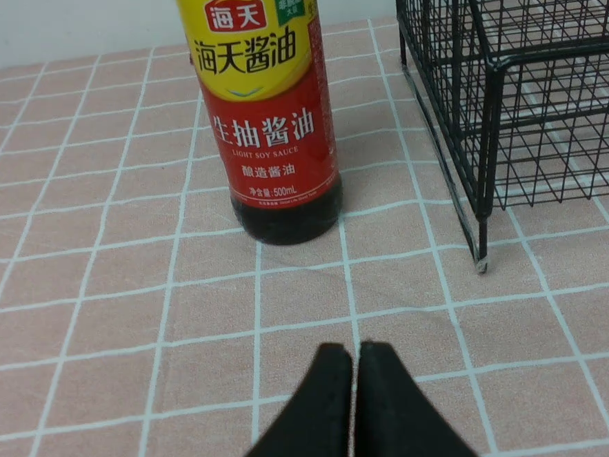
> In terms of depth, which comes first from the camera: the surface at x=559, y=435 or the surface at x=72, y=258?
surface at x=559, y=435
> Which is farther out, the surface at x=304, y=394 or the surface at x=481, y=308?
surface at x=481, y=308
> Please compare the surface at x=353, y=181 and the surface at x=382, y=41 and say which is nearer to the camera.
surface at x=353, y=181
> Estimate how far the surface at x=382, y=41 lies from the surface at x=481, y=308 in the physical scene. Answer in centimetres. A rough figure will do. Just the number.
30
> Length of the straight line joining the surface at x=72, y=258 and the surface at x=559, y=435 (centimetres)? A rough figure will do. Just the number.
27
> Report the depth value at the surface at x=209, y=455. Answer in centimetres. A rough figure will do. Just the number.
26
